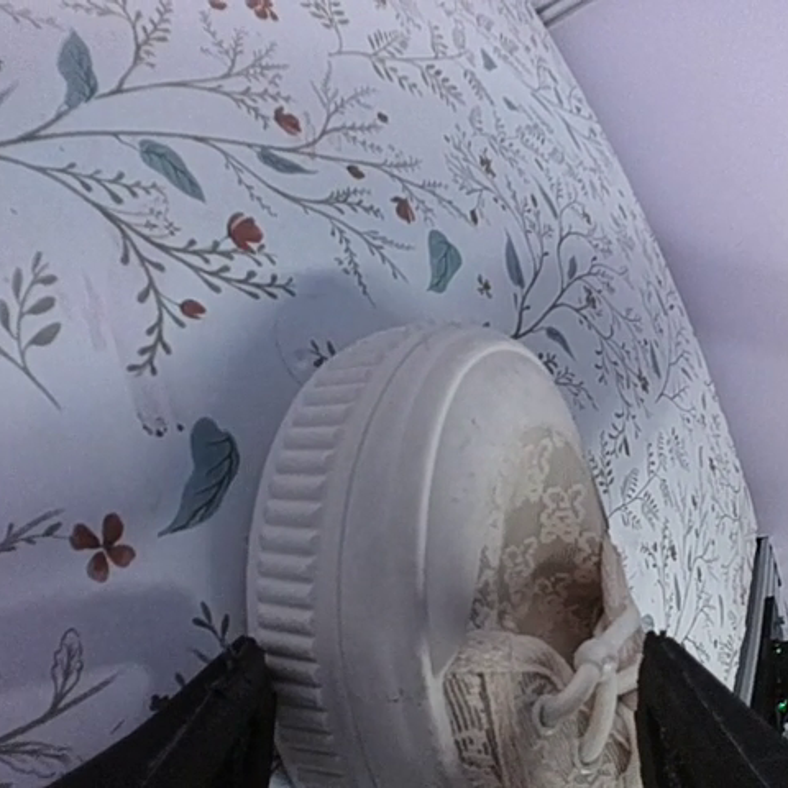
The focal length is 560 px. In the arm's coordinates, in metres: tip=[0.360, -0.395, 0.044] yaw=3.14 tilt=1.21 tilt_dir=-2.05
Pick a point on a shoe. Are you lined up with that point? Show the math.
Shoe: at (409, 526)
Going straight down, the gripper lands at: (455, 669)
Error right in the image ≈ -0.017 m
Error up in the image ≈ 0.024 m
Image right, in the arm's axes = (cos(yaw), sin(yaw)) = (cos(3.14), sin(3.14)) = (-1.000, 0.002)
Image up, in the arm's axes = (-sin(yaw), cos(yaw)) = (-0.002, -1.000)
Move = error right × image right + error up × image up = -0.017 × (-1.000, 0.002) + 0.024 × (-0.002, -1.000) = (0.017, -0.024) m
Goal = tip + move = (0.360, -0.395) + (0.017, -0.024) = (0.377, -0.419) m
Length of the move = √(0.017² + (-0.024)²) = 0.029 m
Lined up (within 0.02 m)? 0.029 ≥ 0.02, so no
